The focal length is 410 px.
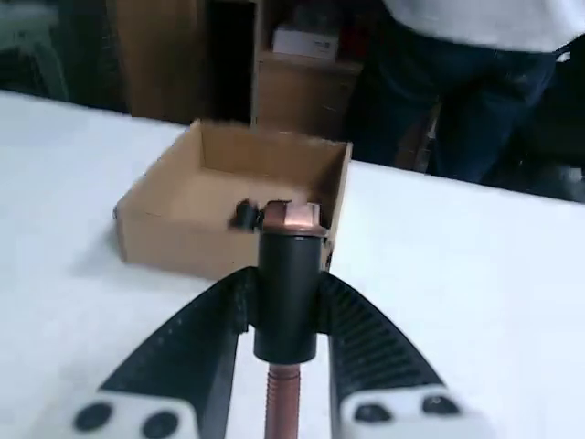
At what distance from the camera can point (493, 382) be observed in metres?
0.26

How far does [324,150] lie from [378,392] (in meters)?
0.33

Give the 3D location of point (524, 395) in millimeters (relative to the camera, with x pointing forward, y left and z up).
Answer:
(255, -137, -108)

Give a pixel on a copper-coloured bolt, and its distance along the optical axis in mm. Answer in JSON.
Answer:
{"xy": [290, 219], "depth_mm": 117}

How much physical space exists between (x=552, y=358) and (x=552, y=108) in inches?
52.62

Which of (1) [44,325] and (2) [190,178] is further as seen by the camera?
(2) [190,178]

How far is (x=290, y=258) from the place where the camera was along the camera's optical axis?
4.55 inches

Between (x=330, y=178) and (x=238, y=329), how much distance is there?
30.4 cm

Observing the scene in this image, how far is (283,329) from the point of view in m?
0.12

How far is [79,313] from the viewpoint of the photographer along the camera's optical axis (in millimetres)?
274

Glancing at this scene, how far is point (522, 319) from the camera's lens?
0.31m

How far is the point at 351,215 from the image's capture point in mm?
401

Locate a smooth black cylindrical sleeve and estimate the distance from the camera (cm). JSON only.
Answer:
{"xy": [285, 293], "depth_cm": 11.8}

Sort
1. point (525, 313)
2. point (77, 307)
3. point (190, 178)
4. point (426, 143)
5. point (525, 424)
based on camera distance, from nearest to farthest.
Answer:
point (525, 424) < point (77, 307) < point (525, 313) < point (190, 178) < point (426, 143)

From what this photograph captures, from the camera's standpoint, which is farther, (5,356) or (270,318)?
(5,356)

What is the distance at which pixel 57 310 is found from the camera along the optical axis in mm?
274

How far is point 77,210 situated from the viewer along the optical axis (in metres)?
0.36

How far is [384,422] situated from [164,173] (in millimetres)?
295

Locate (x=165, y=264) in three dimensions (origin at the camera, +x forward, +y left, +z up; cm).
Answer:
(29.7, 9.8, -3.2)
